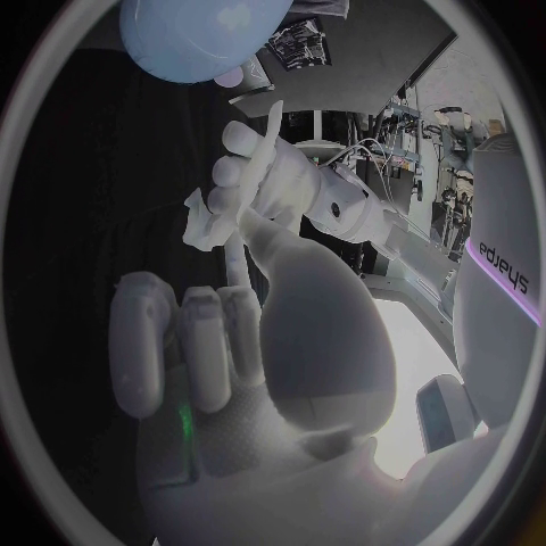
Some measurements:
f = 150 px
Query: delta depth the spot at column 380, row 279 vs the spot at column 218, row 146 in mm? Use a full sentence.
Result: The depth gap between the spot at column 218, row 146 and the farther spot at column 380, row 279 is 1692 mm.
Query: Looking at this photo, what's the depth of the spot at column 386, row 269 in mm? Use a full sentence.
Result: The spot at column 386, row 269 appears at a camera distance of 2459 mm.
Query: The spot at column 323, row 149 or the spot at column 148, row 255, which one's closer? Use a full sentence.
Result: When the spot at column 148, row 255 and the spot at column 323, row 149 are compared by distance to the camera, the closer is the spot at column 148, row 255.
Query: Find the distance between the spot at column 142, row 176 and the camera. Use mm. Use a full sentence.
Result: The range from the camera to the spot at column 142, row 176 is 434 mm.
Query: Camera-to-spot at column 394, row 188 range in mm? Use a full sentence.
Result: The camera depth at the spot at column 394, row 188 is 995 mm.
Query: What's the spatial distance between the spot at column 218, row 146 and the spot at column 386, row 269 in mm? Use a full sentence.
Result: The estimated distance from the spot at column 386, row 269 to the spot at column 218, row 146 is 3125 mm.
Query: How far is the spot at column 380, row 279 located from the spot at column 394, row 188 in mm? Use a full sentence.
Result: Measured point to point, the spot at column 380, row 279 and the spot at column 394, row 188 are 1972 mm apart.
